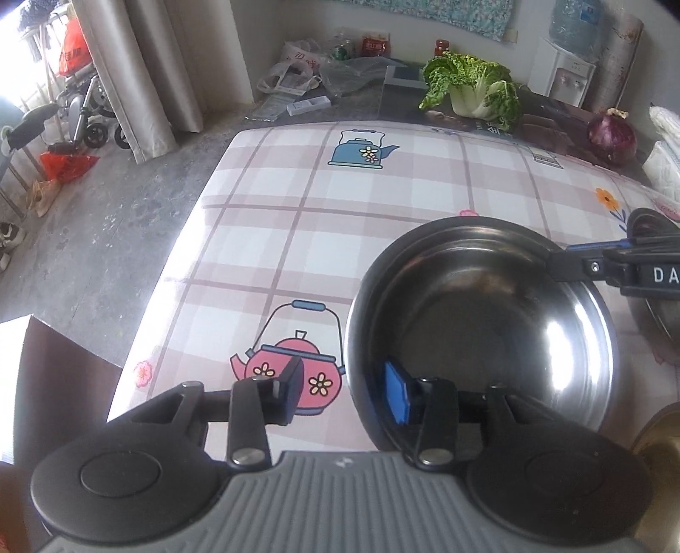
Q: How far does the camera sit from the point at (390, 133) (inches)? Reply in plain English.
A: The point at (390, 133) has a depth from the camera of 12.3 in.
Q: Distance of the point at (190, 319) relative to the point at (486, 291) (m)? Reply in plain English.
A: In the real scene, the point at (486, 291) and the point at (190, 319) are separated by 0.207 m, point to point.
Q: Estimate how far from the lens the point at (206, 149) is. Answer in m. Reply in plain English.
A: In this image, the depth of the point at (206, 149) is roughly 1.115 m.
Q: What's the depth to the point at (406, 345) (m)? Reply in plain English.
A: In camera coordinates, the point at (406, 345) has a depth of 0.177 m.
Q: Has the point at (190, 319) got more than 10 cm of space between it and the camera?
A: Yes
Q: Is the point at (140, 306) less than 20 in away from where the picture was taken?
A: No
